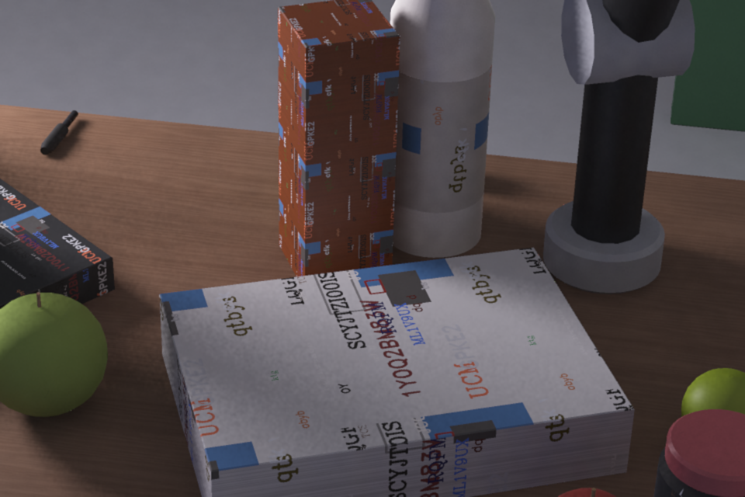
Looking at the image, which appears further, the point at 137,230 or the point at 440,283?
the point at 137,230

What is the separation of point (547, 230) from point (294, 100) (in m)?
0.222

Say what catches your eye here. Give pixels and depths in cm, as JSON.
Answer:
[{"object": "box", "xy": [337, 135], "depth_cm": 127.1}]

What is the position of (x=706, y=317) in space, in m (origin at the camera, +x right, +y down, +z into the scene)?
(0.244, 0.050, 1.320)

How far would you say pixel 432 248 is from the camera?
137.5 centimetres

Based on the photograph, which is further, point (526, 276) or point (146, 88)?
point (146, 88)

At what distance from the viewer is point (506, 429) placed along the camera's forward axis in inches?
44.14

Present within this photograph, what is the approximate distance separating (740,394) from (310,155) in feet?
1.124

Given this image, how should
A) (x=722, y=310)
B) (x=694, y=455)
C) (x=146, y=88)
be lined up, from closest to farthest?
(x=694, y=455), (x=722, y=310), (x=146, y=88)

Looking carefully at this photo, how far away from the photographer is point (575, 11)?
1262 mm

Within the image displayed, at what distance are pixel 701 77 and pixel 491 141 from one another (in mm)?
377

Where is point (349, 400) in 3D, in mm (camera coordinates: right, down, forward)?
(-14, 96, 1140)

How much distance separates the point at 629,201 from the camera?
1.320 m

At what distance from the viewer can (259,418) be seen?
44.18 inches

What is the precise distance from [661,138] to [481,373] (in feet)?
6.622

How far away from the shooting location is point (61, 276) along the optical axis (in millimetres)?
1292

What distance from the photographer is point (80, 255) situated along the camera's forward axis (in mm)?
1317

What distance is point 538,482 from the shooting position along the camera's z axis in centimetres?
115.2
